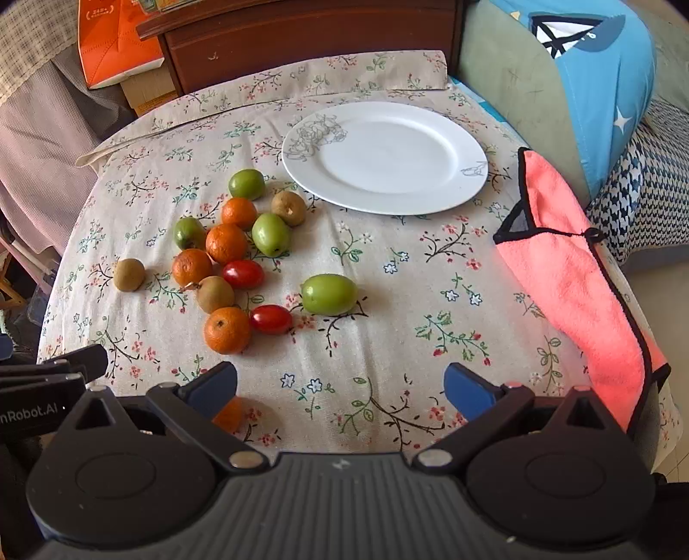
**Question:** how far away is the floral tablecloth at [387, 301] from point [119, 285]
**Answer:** That's roughly 0.219 meters.

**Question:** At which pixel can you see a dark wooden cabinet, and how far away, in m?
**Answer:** [310, 34], 0.343 meters

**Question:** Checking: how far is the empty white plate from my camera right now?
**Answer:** Roughly 0.295 meters from the viewpoint.

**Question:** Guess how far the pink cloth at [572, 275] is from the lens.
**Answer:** Its depth is about 0.190 meters.

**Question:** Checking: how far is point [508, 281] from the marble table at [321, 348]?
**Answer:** I don't see the marble table anywhere in the frame.

